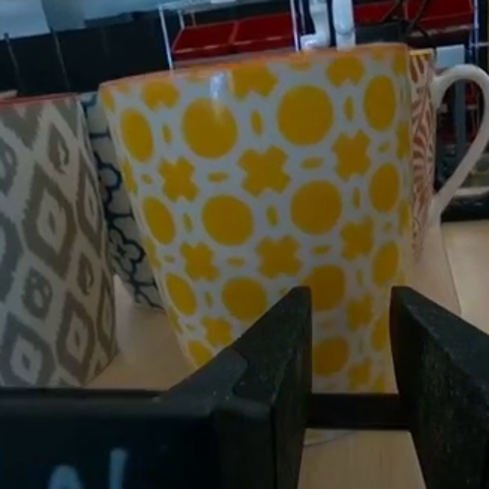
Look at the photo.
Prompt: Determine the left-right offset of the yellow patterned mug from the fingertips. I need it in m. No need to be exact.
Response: 0.02 m left

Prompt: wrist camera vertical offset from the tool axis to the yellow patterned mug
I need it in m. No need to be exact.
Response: 0.02 m up

